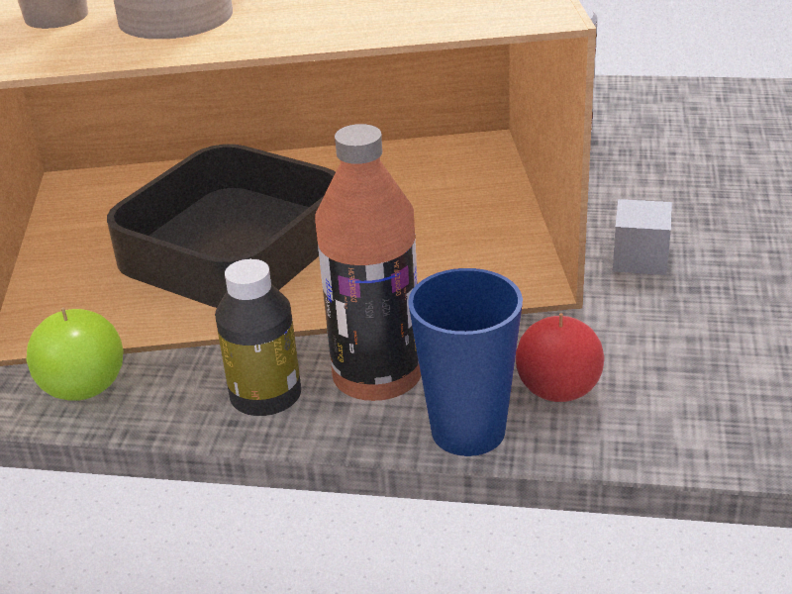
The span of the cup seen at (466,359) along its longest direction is 124 millimetres.
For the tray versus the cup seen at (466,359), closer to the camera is the cup.
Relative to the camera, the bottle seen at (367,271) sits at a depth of 768 millimetres.
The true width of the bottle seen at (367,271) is 65 millimetres.
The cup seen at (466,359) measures 61 millimetres across.
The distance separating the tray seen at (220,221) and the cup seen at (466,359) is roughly 384 millimetres.
